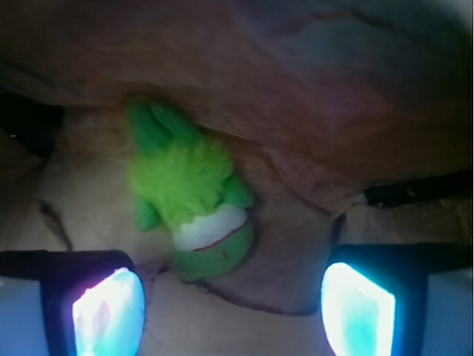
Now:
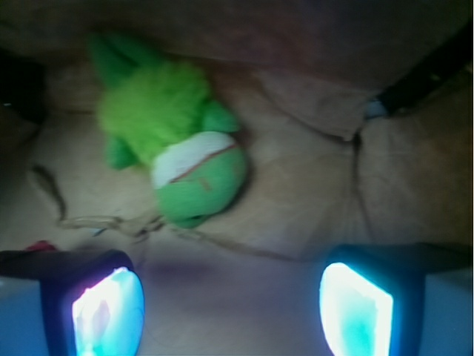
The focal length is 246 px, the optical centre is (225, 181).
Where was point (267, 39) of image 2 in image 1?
[288, 137]
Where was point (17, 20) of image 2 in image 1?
[57, 78]
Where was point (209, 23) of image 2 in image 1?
[244, 116]
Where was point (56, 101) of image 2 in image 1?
[69, 140]
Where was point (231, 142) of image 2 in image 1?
[247, 216]
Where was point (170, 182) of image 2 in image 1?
[195, 250]
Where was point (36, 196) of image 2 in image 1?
[40, 235]
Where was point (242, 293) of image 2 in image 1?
[239, 338]
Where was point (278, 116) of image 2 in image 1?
[278, 184]
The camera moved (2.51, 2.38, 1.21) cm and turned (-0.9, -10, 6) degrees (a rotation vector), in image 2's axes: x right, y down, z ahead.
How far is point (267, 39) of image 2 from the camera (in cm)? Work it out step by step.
Same point in image 1: (288, 137)
Lens distortion: small
Without the rotation = (288, 137) rotated by (0.9, 10, -6) degrees = (331, 121)
Parallax in y = 121 - 39 = 82 px
Pixels from centre = 121 - 181 = -60 px
Depth = (focal length · move down - pixels from centre · move ahead) / parallax = (246 · 2.38 - (-60) · 1.21) / 82 = (585.48 - (-72.6)) / 82 = 658.08 / 82 = 8.0 cm
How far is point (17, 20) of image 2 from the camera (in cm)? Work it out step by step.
Same point in image 1: (57, 78)
Lens distortion: too large to triangulate
Depth ≈ 7.0 cm
